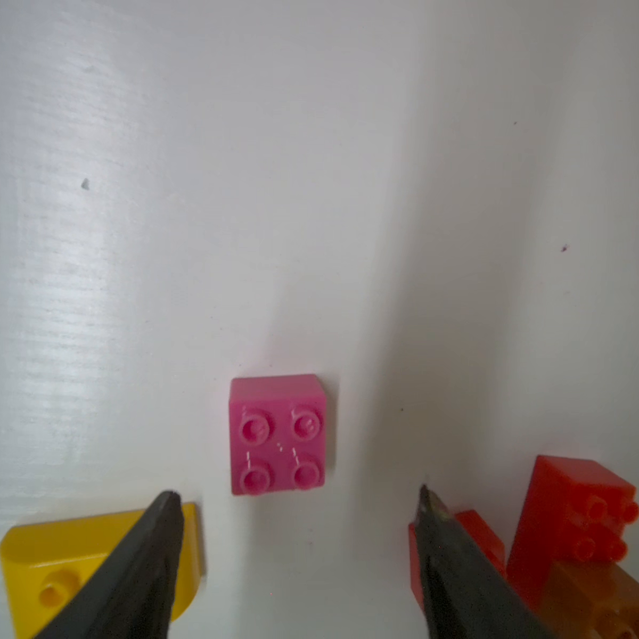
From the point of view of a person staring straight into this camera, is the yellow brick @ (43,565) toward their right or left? Right
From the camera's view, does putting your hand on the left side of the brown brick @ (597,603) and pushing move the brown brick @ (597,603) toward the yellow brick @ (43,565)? No
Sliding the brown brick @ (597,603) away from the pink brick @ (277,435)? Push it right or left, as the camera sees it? Right
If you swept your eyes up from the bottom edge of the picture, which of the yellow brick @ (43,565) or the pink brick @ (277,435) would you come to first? The yellow brick
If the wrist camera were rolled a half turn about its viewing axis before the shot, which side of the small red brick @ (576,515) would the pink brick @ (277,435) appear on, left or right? Right
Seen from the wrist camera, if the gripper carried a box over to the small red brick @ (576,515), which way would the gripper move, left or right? Right
